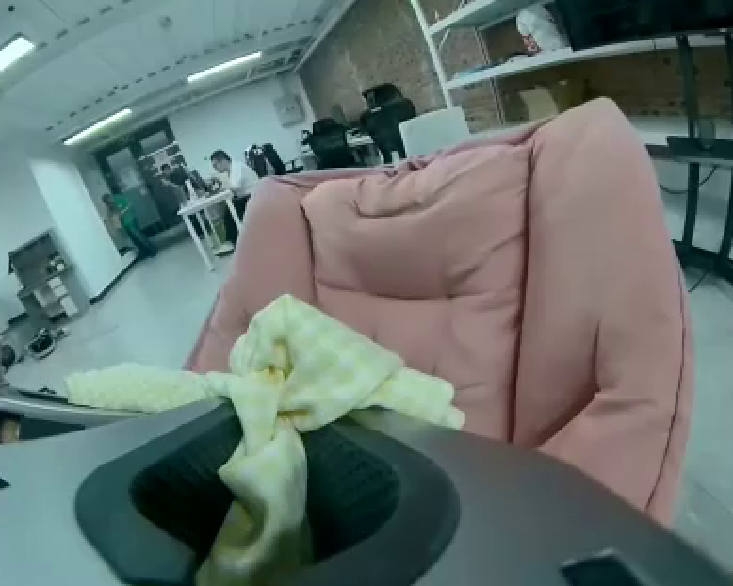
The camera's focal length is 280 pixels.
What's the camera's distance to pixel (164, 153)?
Close to 3658 millimeters.
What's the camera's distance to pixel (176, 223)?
Close to 4151 millimeters.
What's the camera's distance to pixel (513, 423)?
Close to 360 millimeters.
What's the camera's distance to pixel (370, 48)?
Close to 2989 millimeters.
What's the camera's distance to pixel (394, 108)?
Close to 1803 millimeters.
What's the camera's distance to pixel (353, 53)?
Close to 3305 millimeters.
